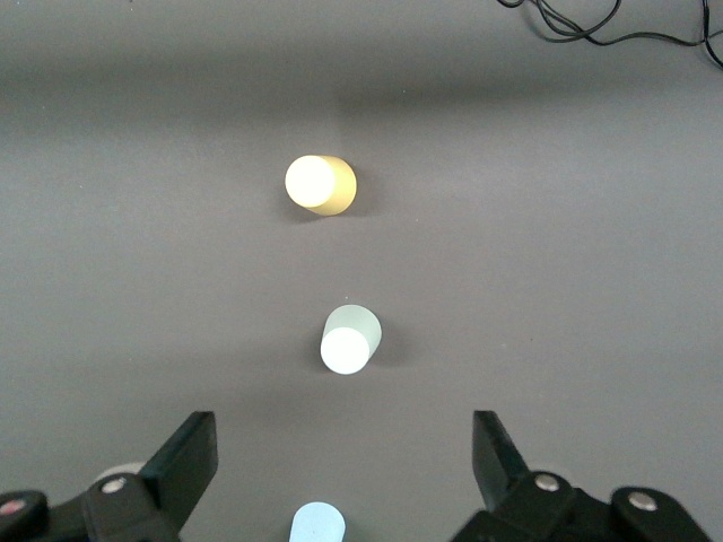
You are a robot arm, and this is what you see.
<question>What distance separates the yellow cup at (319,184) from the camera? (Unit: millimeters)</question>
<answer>Its depth is about 480 millimeters.</answer>
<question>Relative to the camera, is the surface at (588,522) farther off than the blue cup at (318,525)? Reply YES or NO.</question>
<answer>NO</answer>
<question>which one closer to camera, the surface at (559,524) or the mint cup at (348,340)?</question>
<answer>Closer: the surface at (559,524)</answer>
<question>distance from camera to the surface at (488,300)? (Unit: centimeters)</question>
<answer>I'd estimate 57.5 centimeters.</answer>
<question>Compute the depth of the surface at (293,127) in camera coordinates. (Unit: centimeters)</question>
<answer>The camera is 56.2 centimeters from the surface at (293,127).</answer>
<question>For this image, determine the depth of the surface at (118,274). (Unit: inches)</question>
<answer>The surface at (118,274) sits about 23.5 inches away.</answer>
